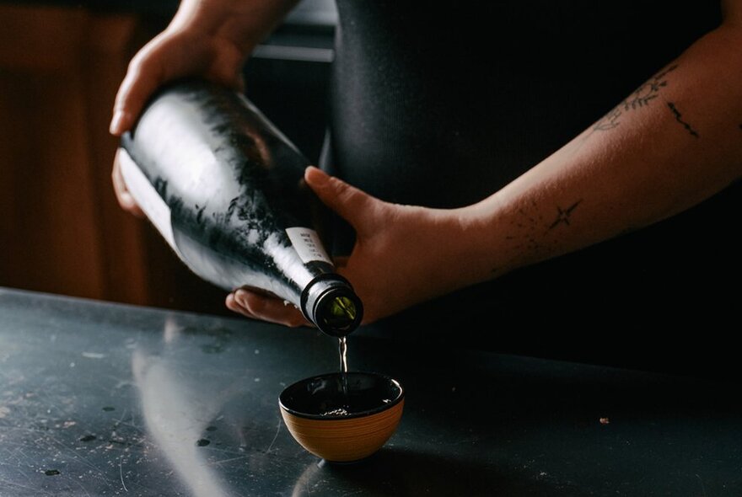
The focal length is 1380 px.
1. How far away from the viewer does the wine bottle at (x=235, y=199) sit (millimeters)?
Approximately 863 millimeters
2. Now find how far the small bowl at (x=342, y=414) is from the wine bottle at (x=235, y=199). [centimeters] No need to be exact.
Approximately 18 centimeters
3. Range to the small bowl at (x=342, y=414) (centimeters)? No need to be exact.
Approximately 75 centimeters
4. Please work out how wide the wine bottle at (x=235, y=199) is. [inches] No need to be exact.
Approximately 4 inches
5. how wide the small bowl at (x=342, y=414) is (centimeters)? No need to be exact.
Approximately 6 centimeters
